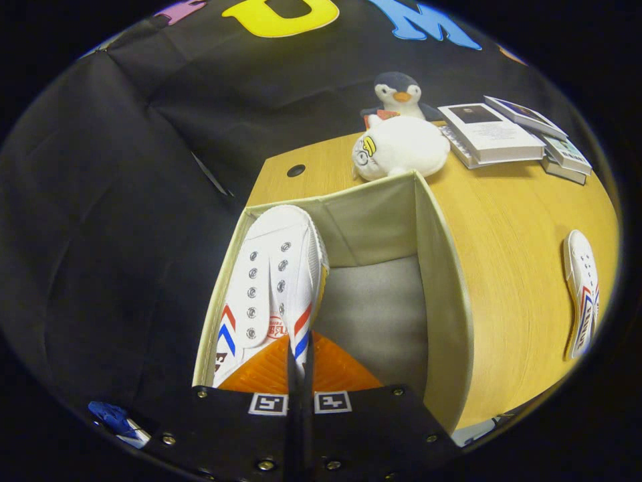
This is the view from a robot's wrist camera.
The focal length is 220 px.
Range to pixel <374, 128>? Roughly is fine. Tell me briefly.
The distance from the camera to pixel <374, 128> is 36 centimeters.
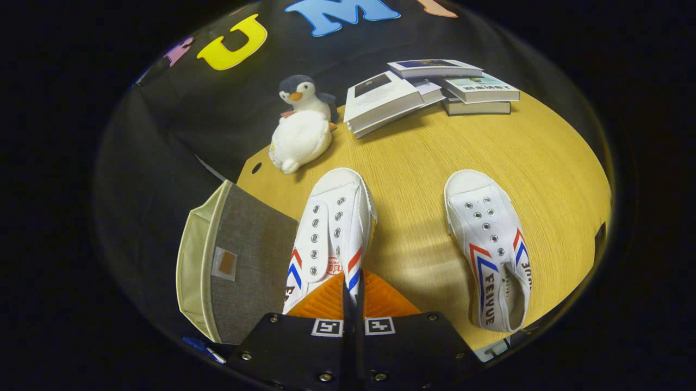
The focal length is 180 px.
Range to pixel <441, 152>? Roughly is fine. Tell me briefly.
The distance from the camera to pixel <441, 152> is 29 centimeters.
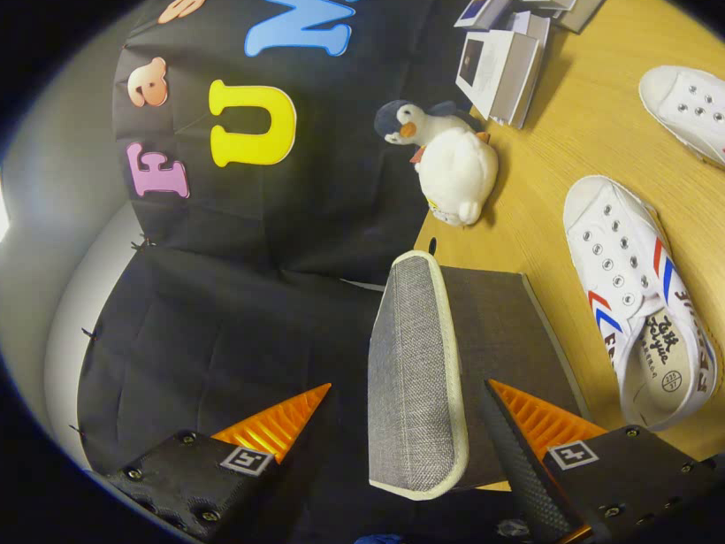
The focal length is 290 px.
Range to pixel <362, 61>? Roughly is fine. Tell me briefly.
The distance from the camera to pixel <362, 61> is 55 centimeters.
